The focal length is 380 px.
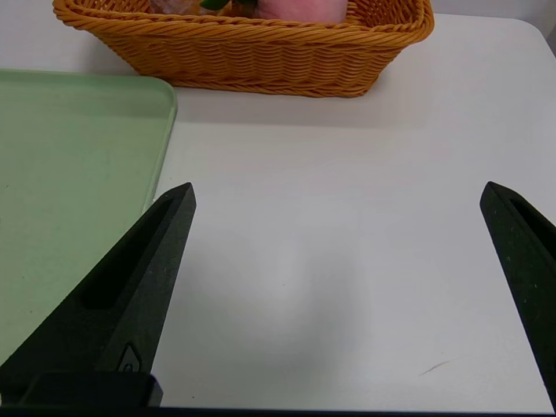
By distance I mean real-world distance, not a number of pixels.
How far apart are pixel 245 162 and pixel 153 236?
0.228m

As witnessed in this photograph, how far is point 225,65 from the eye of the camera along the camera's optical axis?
1.109 feet

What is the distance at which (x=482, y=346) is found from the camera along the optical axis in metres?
0.231

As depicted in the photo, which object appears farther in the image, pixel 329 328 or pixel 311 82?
pixel 311 82

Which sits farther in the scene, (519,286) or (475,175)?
(475,175)

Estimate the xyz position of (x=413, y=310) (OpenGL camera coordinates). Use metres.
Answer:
(0.091, -0.069, -0.246)

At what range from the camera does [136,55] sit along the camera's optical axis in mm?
335

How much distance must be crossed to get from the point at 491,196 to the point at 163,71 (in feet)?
1.055

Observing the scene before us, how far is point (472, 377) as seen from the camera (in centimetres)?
22.0

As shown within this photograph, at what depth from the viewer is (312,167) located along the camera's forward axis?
1.053ft

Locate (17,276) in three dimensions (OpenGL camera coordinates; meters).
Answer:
(-0.171, -0.045, -0.259)

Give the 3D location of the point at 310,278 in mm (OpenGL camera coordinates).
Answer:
(23, -49, -260)

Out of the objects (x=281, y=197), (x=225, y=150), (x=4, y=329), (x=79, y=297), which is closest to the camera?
(x=79, y=297)

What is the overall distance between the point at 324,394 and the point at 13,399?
18.5cm

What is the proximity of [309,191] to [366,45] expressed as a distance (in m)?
0.122

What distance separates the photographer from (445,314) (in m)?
0.244

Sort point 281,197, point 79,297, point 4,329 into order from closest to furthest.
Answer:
point 79,297, point 4,329, point 281,197

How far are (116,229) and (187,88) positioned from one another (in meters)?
0.167

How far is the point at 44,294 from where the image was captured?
0.252 metres

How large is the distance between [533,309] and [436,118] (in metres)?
0.308

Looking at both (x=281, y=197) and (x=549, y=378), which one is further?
(x=281, y=197)

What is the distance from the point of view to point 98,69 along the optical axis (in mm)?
392

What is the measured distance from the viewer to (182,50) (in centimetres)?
31.9
